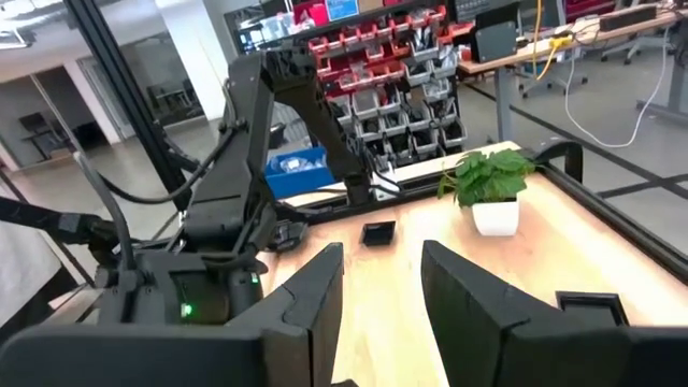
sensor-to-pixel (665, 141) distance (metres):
2.23
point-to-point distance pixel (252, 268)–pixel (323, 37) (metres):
2.16
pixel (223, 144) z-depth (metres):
0.35
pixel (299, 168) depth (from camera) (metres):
2.42
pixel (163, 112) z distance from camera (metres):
5.72
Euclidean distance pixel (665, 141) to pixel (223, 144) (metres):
2.90
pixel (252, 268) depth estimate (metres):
0.29
